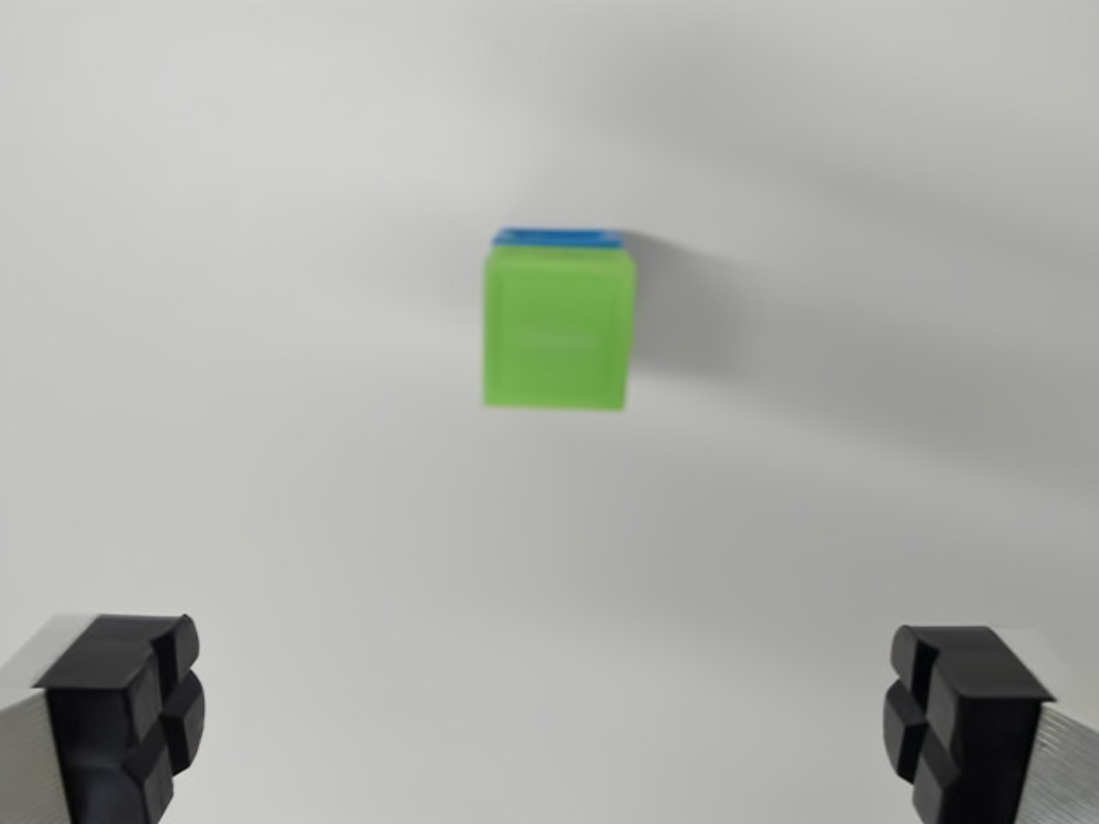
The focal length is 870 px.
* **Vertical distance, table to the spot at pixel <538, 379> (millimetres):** 106
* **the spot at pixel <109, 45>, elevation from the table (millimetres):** 0
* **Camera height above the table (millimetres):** 417
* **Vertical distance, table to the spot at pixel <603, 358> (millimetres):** 106
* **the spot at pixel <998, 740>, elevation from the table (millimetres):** 340
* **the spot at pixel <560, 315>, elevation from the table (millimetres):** 106
